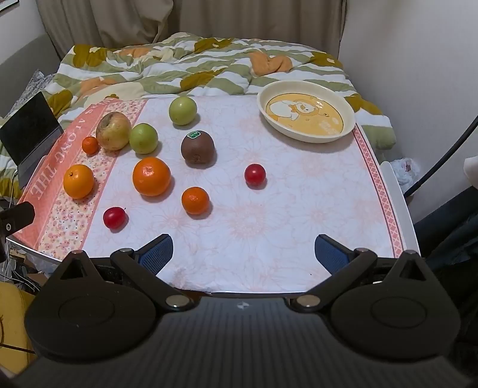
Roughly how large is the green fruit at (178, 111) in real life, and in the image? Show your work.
Real size ≈ 5.3 cm
Edges: (168, 111), (197, 111)
Size in the image = 197 - 168 = 29 px
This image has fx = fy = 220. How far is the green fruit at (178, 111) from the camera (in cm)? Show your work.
Depth = focal length * real size / size in the image = 220 * 5.3 / 29 = 40.2 cm
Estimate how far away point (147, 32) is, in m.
1.157
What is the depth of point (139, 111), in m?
0.443
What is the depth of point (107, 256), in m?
0.254
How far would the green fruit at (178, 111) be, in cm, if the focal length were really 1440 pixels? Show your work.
Depth = focal length * real size / size in the image = 1440 * 5.3 / 29 = 263.2 cm
